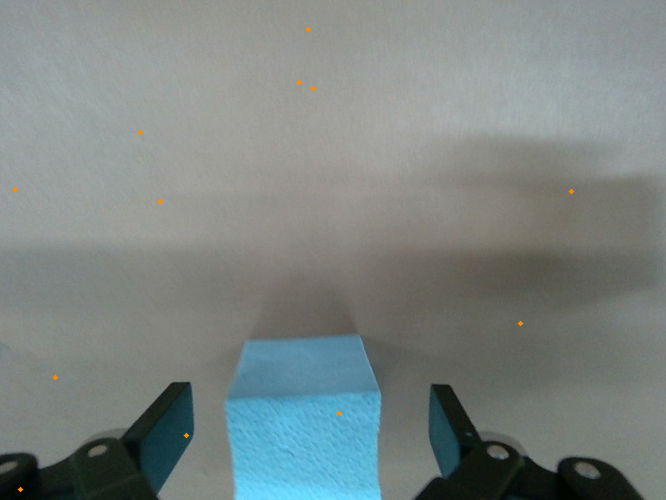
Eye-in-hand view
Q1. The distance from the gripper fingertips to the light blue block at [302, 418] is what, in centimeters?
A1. It measures 1.7 centimetres.

